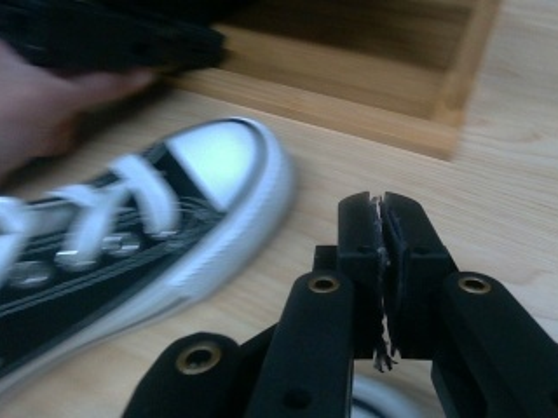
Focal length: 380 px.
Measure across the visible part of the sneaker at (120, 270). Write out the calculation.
True size ~ 6.7 cm
Edges: (77, 185), (146, 322)
Size in pixels = sqrt((146 - 77)**2 + (322 - 185)**2) = 153 px
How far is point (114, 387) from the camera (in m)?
0.168
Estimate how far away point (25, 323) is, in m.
0.139
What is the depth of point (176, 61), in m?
0.254
